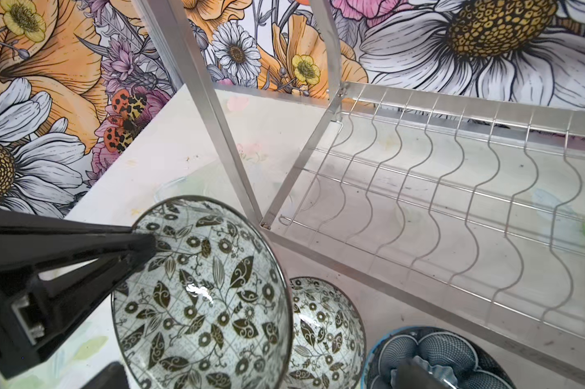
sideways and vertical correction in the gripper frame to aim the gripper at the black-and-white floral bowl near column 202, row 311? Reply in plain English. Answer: Move the gripper 41 mm left and 58 mm down.
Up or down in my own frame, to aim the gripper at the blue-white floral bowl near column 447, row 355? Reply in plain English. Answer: In the tool frame, the vertical direction toward the blue-white floral bowl near column 447, row 355 is down.
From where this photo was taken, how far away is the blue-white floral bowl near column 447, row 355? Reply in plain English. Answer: Maybe 258 mm.
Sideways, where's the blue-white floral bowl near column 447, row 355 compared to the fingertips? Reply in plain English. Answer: It's 178 mm right.
